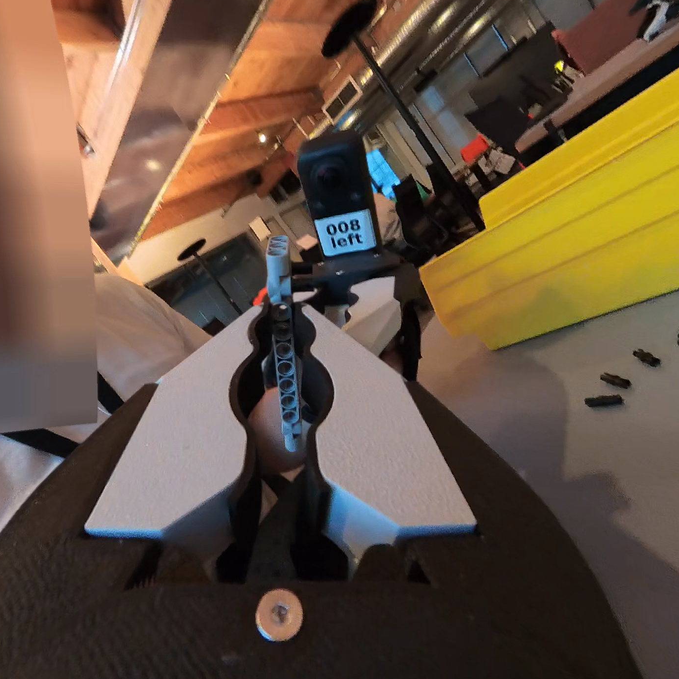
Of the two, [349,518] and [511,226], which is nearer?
[349,518]

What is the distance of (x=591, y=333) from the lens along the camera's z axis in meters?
0.314

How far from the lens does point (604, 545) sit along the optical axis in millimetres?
174

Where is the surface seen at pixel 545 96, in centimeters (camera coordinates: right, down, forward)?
(125.6, -154.4, 272.6)

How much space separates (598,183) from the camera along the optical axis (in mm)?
273

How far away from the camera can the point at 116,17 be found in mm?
2939

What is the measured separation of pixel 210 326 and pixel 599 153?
4661 mm

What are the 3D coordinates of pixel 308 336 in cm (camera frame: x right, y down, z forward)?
(-1.1, -0.1, 11.6)

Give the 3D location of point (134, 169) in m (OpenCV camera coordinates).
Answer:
(-2.130, -1.739, 3.773)

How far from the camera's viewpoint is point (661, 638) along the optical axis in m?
0.140

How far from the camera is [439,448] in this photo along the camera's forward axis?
0.267 ft

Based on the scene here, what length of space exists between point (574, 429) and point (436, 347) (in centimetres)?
24.3

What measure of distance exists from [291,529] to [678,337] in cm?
26.2

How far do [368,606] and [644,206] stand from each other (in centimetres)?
30.7

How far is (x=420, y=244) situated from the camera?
346.0 centimetres

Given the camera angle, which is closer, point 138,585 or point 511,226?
point 138,585

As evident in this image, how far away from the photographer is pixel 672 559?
158 millimetres

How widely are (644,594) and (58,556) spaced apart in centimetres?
18.3

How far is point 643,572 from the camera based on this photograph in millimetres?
159

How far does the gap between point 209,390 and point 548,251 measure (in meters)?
0.292
